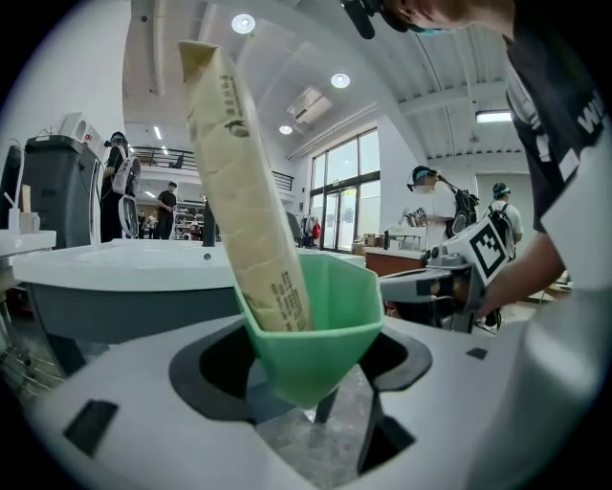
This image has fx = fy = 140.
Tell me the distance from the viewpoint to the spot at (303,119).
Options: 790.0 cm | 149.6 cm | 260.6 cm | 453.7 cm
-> 453.7 cm
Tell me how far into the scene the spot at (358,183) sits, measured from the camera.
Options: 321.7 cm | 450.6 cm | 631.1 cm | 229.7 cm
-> 450.6 cm
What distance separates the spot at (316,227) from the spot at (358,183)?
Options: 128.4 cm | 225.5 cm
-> 225.5 cm
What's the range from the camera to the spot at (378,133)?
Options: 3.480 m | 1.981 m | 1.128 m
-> 3.480 m
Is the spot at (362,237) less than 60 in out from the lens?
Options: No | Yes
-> No
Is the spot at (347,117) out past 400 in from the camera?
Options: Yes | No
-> No
